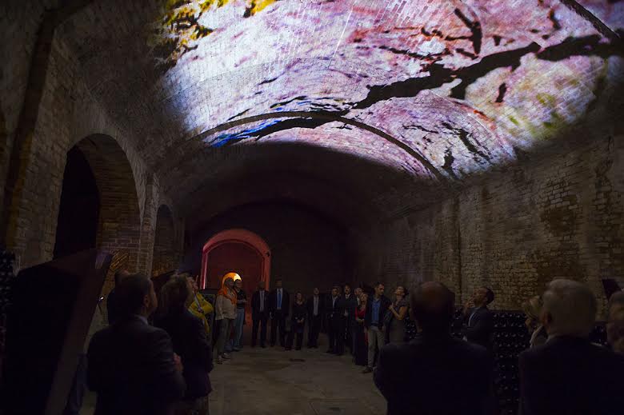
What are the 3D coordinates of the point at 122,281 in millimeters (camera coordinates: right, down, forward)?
(-1001, 393, 2406)

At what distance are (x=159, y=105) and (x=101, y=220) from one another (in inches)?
110

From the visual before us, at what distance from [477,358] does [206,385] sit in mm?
1826

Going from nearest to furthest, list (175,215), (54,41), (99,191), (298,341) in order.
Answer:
(54,41), (99,191), (298,341), (175,215)

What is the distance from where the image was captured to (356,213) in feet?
54.5

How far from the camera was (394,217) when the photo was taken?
1433 cm

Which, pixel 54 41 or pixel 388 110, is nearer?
pixel 54 41

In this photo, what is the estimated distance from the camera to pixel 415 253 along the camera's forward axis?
508 inches

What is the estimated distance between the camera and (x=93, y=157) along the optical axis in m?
7.38

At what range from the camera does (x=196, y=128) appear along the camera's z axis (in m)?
8.61

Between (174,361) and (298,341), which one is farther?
(298,341)

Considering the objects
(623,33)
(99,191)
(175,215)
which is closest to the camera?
(623,33)

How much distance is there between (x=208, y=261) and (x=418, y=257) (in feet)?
52.5

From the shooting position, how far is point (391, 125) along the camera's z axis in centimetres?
984

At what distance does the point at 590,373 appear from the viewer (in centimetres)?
192

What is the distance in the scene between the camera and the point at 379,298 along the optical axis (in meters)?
8.59

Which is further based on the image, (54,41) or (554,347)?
(54,41)

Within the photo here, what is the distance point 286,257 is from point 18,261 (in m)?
15.3

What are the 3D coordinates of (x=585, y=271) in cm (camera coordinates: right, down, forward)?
(410, 96, 684)

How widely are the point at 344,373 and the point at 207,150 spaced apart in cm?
553

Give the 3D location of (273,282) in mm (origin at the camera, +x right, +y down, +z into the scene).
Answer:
(-1620, 3140, 19000)

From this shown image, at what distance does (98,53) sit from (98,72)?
34cm

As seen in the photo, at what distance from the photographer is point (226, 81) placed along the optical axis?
730 cm
